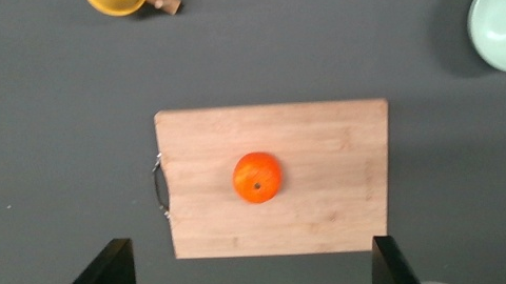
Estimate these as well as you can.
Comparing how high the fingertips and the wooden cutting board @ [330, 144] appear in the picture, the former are lower.
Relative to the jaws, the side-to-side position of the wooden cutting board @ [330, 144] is 8.1 centimeters to the right.
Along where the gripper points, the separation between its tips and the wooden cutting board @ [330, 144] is 42.4 centimeters.
